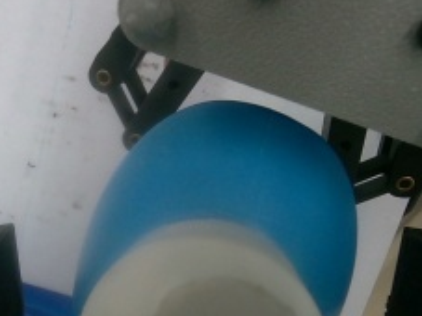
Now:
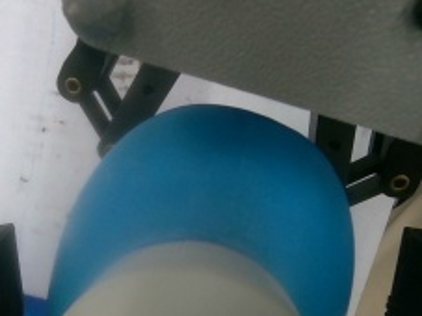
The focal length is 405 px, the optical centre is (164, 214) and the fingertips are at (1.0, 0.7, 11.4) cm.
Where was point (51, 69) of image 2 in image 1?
[66, 54]
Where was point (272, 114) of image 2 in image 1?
[287, 113]
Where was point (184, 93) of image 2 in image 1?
[202, 87]
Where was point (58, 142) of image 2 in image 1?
[69, 128]
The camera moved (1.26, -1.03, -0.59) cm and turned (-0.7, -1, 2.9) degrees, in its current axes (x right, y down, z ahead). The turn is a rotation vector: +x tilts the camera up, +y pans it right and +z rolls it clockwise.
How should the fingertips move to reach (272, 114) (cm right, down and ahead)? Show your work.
In image 1: (287, 113)
Lens distortion: small
Without the rotation = (287, 113) rotated by (0.7, 1, -2.9) degrees = (290, 101)
Disparity in x = 290 − 272 = 18 px
Pixels from centre = 290 − 164 = 126 px
Depth = (focal length × move right − pixels from centre × move ahead) ÷ disparity = (405 × 1.26 − 126 × (-0.59)) ÷ 18 = (510.3 − (-74.34)) ÷ 18 = 584.64 ÷ 18 = 32.5 cm
Right of the camera = (x − centre x) × depth ÷ focal length = (272 − 164) × 32.5 ÷ 405 = 8.7 cm
Down from the camera = (y − centre y) × depth ÷ focal length = (114 − 214) × 32.5 ÷ 405 = -8.0 cm
Offset = (right, down, depth) − fingertips = (8.7, -8.0, 32.5) − (1.0, 0.7, 11.4) = (7.7, -8.7, 21.1) cm
Between the fingers? no
